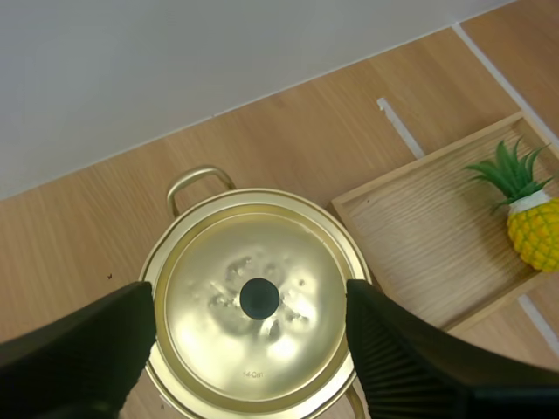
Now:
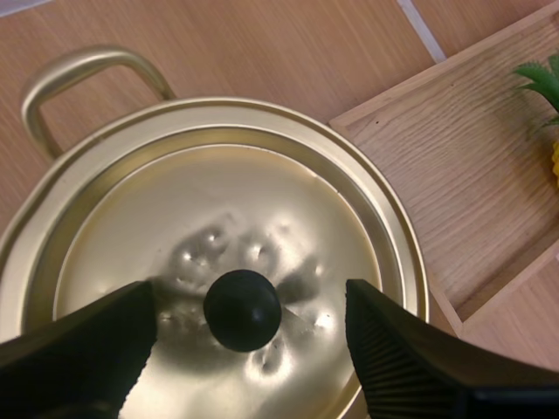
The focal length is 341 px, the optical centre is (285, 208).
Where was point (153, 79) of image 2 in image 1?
[224, 179]
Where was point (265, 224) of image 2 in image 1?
[277, 256]
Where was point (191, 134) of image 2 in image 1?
[241, 207]
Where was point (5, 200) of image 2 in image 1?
[138, 240]
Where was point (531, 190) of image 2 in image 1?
[494, 253]
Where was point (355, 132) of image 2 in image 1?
[351, 207]
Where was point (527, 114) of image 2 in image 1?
[492, 196]
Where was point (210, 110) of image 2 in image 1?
[251, 195]
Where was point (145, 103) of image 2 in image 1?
[219, 191]
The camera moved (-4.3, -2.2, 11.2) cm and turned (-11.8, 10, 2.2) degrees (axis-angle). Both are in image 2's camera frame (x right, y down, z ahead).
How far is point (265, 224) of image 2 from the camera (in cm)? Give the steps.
Same point in image 1: (277, 256)
Lens distortion: small
With the camera's turn undone = (277, 256) rotated by (11.8, -10, -2.2) degrees = (217, 187)
Parallax in x = 217 - 265 = -48 px
Pixels from centre = 217 - 285 = -68 px
Depth = (focal length * move right - pixels from centre * move ahead) / parallax = (341 * (-4.3) - (-68) * 11.2) / (-48) = (-1466.3 - (-761.6)) / (-48) = -704.7 / (-48) = 14.7 cm
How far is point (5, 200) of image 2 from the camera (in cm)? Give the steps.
Same point in image 1: (138, 240)
Lens distortion: small
With the camera's turn undone = (138, 240) rotated by (11.8, -10, -2.2) degrees = (61, 176)
Parallax in x = 61 - 5 = 56 px
Pixels from centre = 61 - 285 = -224 px
Depth = (focal length * move right - pixels from centre * move ahead) / parallax = (341 * (-4.3) - (-224) * 11.2) / 56 = (-1466.3 - (-2508.8)) / 56 = 1042.5 / 56 = 18.6 cm
